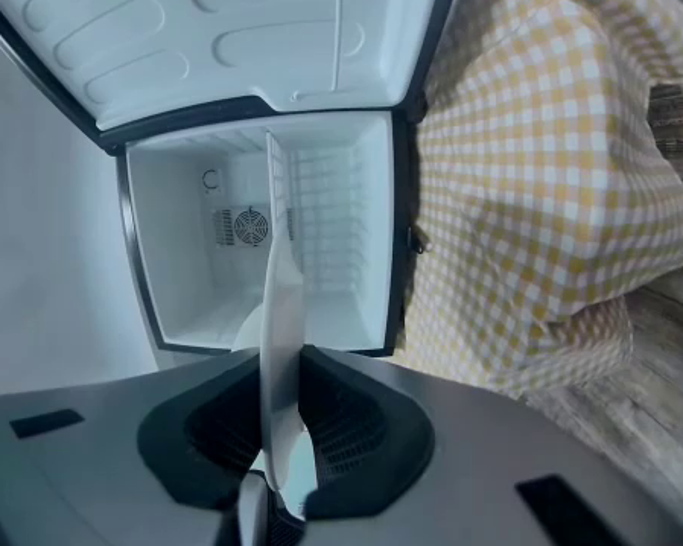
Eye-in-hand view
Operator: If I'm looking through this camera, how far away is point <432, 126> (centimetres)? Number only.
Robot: 25.0
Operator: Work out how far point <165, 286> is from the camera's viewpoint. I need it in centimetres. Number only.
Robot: 34.8
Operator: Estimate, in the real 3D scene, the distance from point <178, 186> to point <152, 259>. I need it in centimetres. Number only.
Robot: 16.1
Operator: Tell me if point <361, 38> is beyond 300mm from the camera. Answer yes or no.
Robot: No
